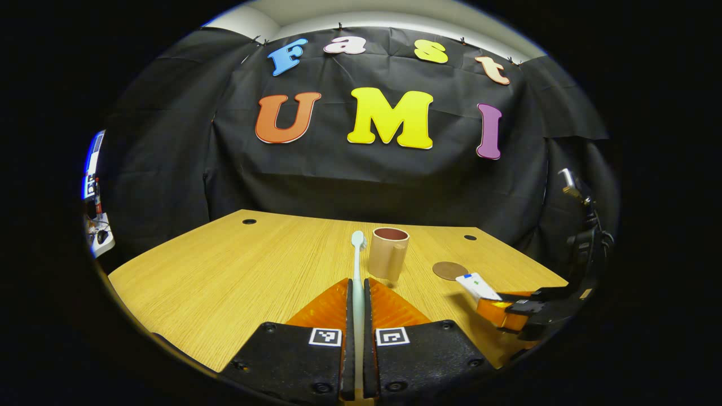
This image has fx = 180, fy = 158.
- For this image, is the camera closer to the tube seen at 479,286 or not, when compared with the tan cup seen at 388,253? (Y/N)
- Y.
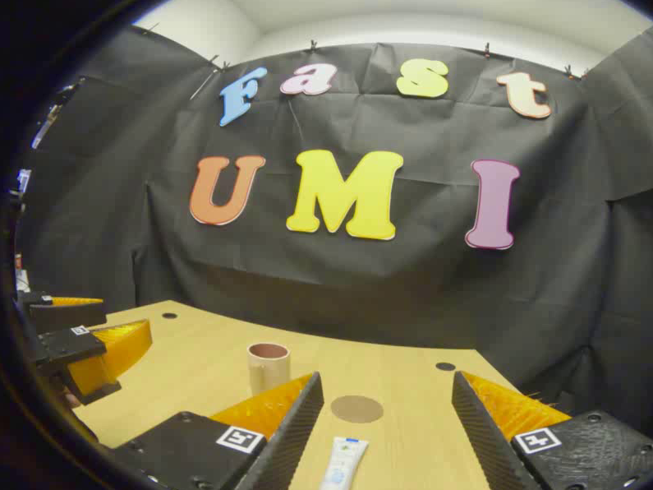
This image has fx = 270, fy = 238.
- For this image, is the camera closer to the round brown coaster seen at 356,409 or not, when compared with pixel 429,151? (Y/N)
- Y.
